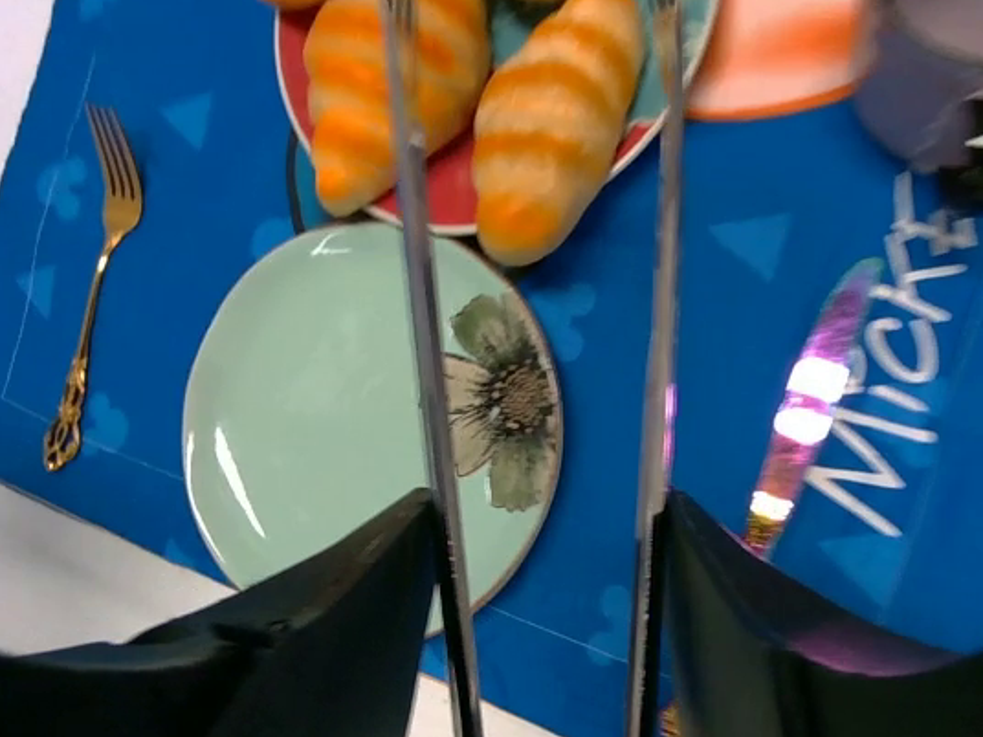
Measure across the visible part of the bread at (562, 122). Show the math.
True span ≈ 5.8 cm
Endpoints: (485, 92), (618, 144)
Span in pixels = √((618 - 485)² + (144 - 92)²) = 143 px
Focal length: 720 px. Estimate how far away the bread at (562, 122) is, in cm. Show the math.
Distance from the camera = focal length · true span / span in pixels = 720 · 5.8 / 143 = 29.2 cm
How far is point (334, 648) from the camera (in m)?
0.089
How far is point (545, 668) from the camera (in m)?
0.325
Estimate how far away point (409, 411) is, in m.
0.344
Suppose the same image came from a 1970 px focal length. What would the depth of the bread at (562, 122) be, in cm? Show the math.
Distance from the camera = focal length · true span / span in pixels = 1970 · 5.8 / 143 = 79.9 cm
